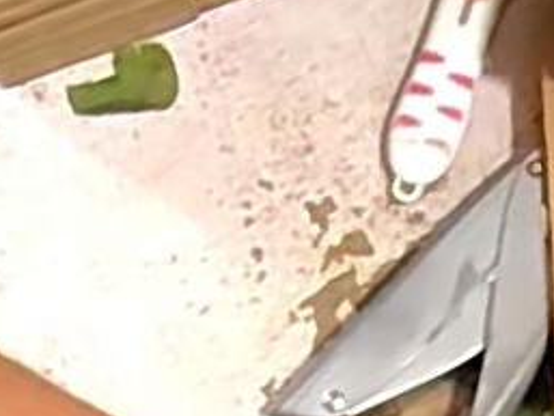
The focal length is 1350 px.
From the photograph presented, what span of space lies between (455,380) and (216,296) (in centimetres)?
9.5

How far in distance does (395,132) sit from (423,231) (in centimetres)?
3.9

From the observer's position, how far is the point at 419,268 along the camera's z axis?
0.479 metres

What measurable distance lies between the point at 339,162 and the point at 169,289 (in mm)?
80

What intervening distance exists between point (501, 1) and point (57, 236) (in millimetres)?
193

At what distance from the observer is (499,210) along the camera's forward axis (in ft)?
1.577

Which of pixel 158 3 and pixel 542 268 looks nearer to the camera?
pixel 542 268

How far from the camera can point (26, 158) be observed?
53.7 centimetres

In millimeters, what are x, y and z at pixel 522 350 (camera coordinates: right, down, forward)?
(84, 49, 460)

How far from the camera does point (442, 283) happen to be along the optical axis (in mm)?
474

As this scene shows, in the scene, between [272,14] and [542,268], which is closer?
[542,268]

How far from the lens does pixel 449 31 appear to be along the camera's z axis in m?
0.519

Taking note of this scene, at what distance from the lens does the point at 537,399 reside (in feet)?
1.546

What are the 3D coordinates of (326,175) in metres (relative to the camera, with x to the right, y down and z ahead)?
(0.019, -0.012, 0.520)

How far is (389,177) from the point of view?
1.670ft

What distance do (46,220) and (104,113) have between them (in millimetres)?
49

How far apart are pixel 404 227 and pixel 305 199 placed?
0.039m

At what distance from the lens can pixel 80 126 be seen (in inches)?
21.19

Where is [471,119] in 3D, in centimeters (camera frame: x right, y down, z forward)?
(7.4, -3.4, 51.2)

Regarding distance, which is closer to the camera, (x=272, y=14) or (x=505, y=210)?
(x=505, y=210)

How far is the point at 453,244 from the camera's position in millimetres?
480
